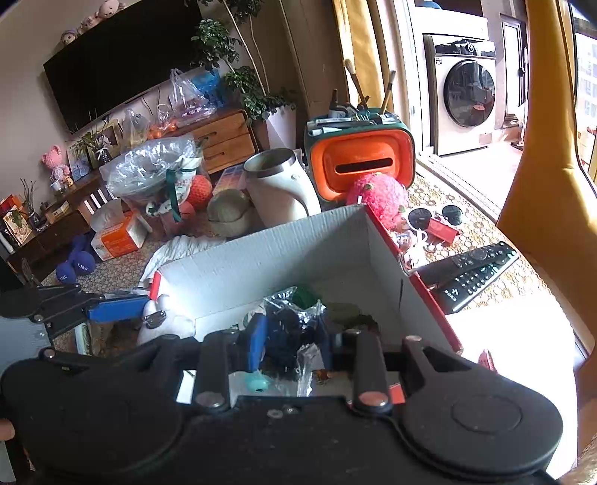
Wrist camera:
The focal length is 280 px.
> I need to know which is nearer the camera, the spot at column 202, row 322 or the spot at column 74, row 180.
The spot at column 202, row 322 is nearer.
> Along the viewing direction, how far away is the spot at column 126, row 172? Roughly is fine.
About 18 in from the camera.
> does the camera sit more than 30 in from the spot at column 397, row 158
No
> What's the as-the-crow-flies distance from the spot at column 396, row 60 to the spot at column 74, row 180? Roughly is fine.
That's roughly 93 in.
> whats closer to the camera the spot at column 418, row 325 or the spot at column 396, row 60
The spot at column 418, row 325, it seems.
> How far away does the spot at column 161, row 88 sit from the point where this was shot? Roughly is fine.
Maybe 59 in.
